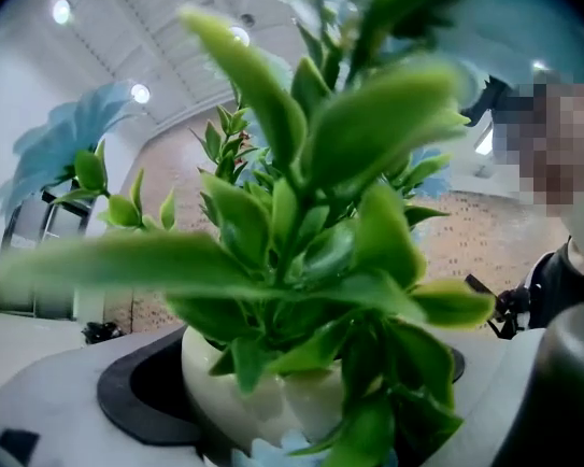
Find the depth of the surface at (183, 132). Answer in a sentence.
=> From where the picture was taken, the surface at (183, 132) is about 10.9 ft away.
Tell me whether the surface at (185, 139) is closer to the camera than the surface at (183, 223).
=> no
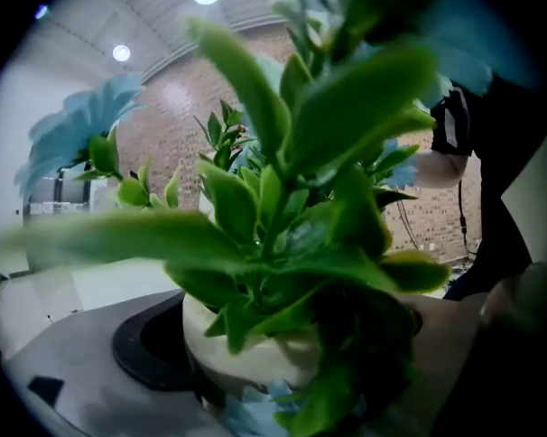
Find the depth of the surface at (159, 169). Answer in a sentence.
=> From where the picture was taken, the surface at (159, 169) is about 6.5 ft away.
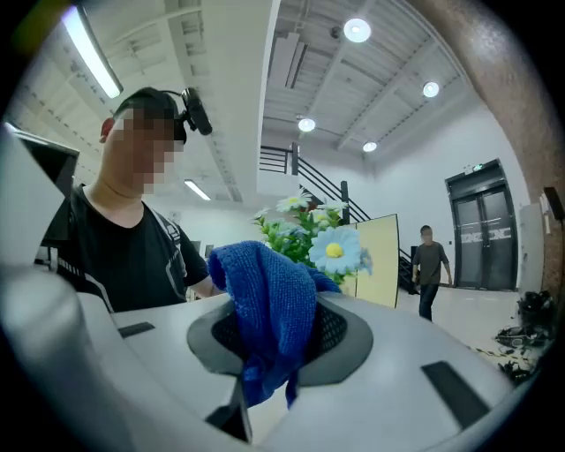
Find the depth of the surface at (255, 180). Answer in a sentence.
=> From where the picture was taken, the surface at (255, 180) is about 8.7 ft away.
